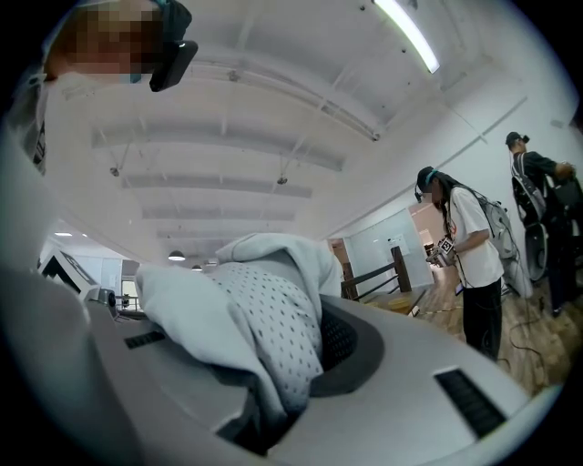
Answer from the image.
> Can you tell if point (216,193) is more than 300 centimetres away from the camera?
yes
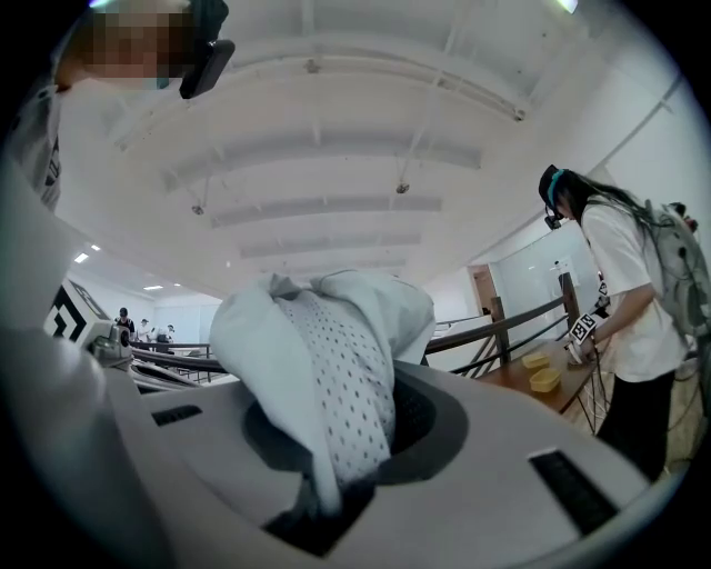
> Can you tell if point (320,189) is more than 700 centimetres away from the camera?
no
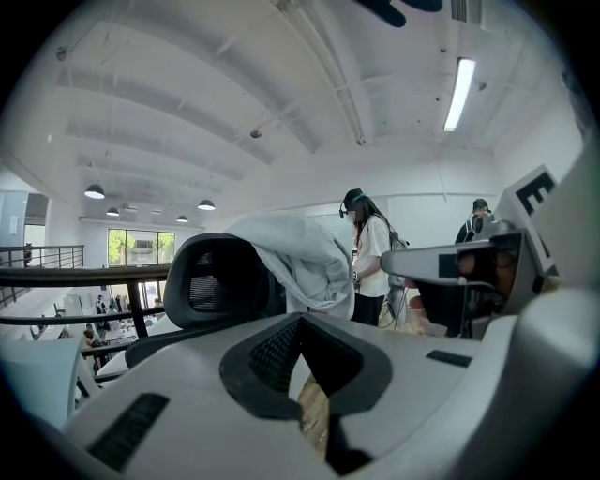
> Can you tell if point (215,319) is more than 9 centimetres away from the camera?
yes
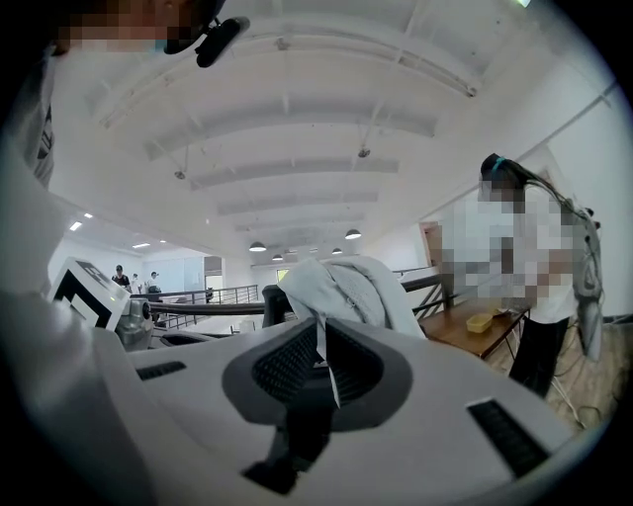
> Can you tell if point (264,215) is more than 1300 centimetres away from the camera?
no
